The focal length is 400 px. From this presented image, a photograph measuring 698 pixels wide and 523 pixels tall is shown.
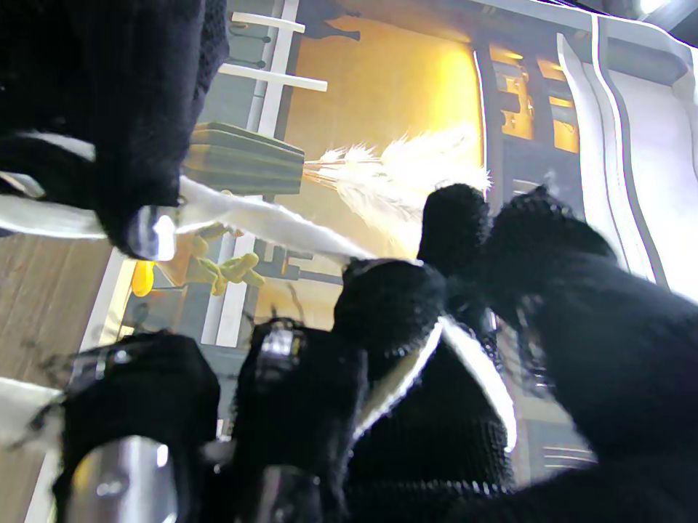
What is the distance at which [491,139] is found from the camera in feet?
2.335

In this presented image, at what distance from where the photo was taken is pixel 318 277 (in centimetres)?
55.4

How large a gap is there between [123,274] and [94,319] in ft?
0.214

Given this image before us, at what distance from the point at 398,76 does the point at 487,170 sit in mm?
227

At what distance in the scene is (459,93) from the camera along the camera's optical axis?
0.730m

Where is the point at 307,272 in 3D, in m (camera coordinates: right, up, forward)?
(-0.058, -0.016, 0.551)

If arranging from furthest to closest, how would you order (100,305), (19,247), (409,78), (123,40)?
(409,78) → (100,305) → (19,247) → (123,40)

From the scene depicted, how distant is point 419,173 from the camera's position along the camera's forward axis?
66.0 cm

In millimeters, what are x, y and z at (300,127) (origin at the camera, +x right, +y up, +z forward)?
(-80, 217, 641)

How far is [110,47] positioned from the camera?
96mm

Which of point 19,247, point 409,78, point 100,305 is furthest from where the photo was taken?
point 409,78

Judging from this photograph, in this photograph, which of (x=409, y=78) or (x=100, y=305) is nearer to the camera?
(x=100, y=305)

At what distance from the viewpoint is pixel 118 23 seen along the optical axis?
0.311 ft

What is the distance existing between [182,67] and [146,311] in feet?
1.441

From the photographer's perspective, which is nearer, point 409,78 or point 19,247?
point 19,247

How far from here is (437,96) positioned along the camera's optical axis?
71.9 cm

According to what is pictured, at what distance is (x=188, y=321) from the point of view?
1.582 ft

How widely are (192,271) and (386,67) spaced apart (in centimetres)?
49.4

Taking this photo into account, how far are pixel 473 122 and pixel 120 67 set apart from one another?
0.702 m

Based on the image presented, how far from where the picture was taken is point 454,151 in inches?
27.10

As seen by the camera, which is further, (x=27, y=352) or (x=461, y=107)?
(x=461, y=107)

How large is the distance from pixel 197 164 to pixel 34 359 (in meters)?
0.337

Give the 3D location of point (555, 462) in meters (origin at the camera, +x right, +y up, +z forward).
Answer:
(0.304, -0.298, 0.611)
